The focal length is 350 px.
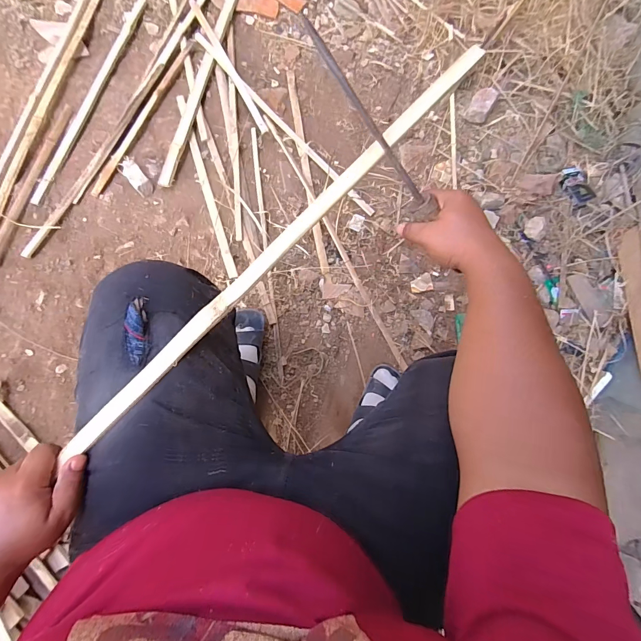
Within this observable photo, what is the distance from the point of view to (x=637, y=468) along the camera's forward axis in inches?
29.03

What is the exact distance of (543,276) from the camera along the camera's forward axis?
0.908 m

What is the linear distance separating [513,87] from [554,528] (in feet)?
4.195

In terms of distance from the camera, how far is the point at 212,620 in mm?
244

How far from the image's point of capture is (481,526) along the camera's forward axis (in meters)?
0.267

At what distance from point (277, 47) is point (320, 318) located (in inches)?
35.16

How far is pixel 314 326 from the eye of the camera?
2.750 feet

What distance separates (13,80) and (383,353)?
1310mm

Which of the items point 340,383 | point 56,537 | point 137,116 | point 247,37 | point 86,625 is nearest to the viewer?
point 86,625

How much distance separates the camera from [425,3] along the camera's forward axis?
1.108m

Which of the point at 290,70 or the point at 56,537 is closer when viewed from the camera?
the point at 56,537

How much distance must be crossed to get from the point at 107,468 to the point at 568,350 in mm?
956

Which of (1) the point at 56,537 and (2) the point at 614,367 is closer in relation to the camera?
(1) the point at 56,537

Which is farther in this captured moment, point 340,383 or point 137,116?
point 137,116

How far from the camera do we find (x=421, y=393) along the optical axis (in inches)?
16.17

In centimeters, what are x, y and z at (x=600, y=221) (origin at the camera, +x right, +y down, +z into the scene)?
(74.3, -26.4, 93.6)

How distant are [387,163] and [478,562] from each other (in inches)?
39.75

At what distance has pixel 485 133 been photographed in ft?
3.407

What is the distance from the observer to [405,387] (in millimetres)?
428

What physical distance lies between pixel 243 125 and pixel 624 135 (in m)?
1.105

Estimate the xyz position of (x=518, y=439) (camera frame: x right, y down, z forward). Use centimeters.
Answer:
(16.9, 10.2, 30.0)

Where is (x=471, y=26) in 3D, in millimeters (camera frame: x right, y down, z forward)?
(472, -918, 1101)

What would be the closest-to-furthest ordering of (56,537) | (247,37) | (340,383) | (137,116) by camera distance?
1. (56,537)
2. (340,383)
3. (137,116)
4. (247,37)
